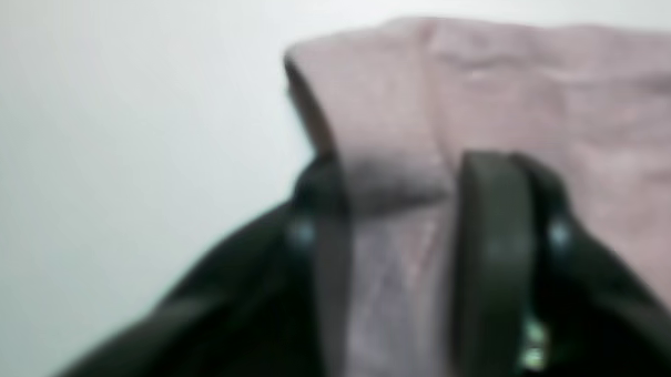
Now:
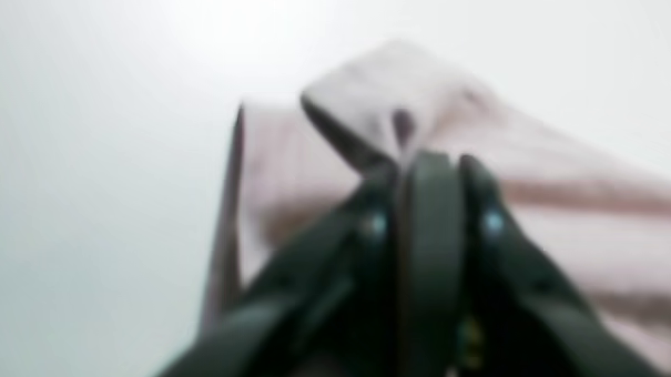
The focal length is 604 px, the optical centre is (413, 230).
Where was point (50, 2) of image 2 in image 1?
out of view
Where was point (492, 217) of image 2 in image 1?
on the gripper
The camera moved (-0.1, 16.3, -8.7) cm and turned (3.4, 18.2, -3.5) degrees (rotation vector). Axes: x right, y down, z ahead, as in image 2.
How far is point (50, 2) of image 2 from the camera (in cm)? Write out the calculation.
Same point in image 1: out of view, so can't triangulate
Estimated depth ≈ 16.1 cm
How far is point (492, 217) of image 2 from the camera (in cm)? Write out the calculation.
Same point in image 1: it moves with the camera, so can't triangulate
Estimated depth ≈ 10.1 cm
